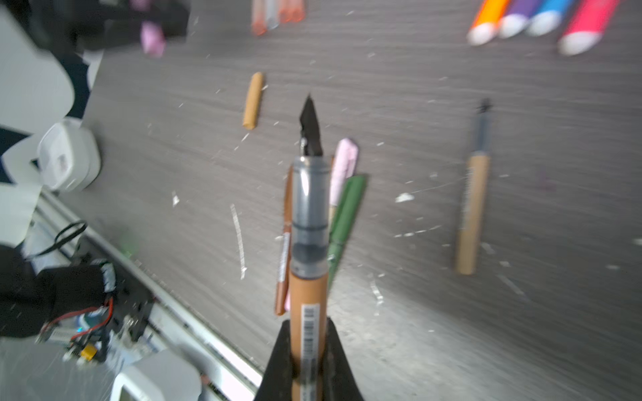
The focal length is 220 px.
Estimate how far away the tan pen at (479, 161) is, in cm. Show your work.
Actual size ≈ 12.5 cm
Edge pixels: (464, 274), (488, 99)
Size in the image = √((488 - 464)² + (274 - 99)²) = 177 px
Distance = focal length × actual size / size in the image = 220 × 12.5 / 177 = 15.5 cm
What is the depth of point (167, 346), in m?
0.27
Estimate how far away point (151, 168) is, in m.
0.33
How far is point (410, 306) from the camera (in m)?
0.17
